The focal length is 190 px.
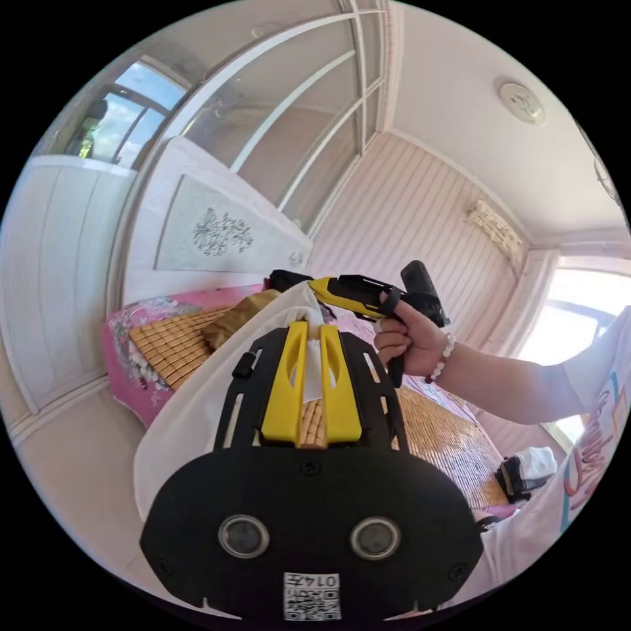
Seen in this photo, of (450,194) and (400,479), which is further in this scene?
(450,194)

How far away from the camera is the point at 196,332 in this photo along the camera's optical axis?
51.7 centimetres

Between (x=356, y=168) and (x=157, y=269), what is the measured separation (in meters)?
2.091

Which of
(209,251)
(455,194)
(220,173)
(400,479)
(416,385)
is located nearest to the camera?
(400,479)

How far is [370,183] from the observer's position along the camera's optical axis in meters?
1.634

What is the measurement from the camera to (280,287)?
71.8cm

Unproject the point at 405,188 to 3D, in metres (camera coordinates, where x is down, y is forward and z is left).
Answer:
(-1.471, 1.607, -0.969)

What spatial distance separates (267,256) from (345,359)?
123.7cm

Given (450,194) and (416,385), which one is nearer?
(416,385)

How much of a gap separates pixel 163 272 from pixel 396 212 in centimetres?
208.8

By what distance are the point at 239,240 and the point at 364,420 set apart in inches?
39.18

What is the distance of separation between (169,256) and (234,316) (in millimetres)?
346

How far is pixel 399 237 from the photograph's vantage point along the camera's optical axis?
5.827 ft

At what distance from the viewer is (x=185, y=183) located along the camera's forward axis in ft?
1.344

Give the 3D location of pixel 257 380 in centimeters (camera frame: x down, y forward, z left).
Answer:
(2.6, 7.8, 2.7)

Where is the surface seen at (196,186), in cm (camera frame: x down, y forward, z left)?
(-46.5, 45.7, 42.2)

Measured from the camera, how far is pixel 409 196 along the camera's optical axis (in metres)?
1.631

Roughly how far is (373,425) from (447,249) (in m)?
2.397

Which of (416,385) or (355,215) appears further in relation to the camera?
(355,215)

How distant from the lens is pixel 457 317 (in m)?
1.926

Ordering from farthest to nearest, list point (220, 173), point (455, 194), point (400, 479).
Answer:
point (455, 194) → point (220, 173) → point (400, 479)

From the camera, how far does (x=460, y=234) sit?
166.6 centimetres

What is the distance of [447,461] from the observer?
525 millimetres
